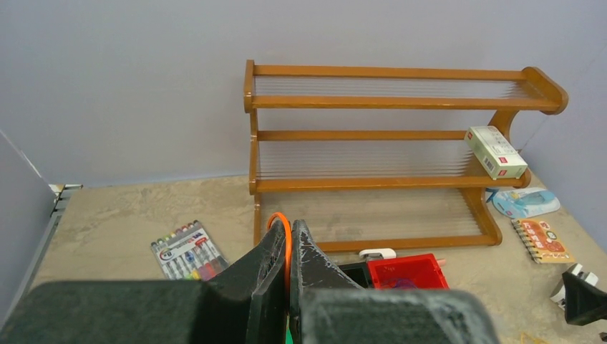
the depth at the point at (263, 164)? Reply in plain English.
67.1cm, roughly.
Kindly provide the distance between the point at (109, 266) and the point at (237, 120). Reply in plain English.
Roughly 35.6cm.
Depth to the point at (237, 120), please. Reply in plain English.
Maybe 61.4cm.
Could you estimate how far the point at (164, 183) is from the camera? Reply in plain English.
Close to 69.1cm.
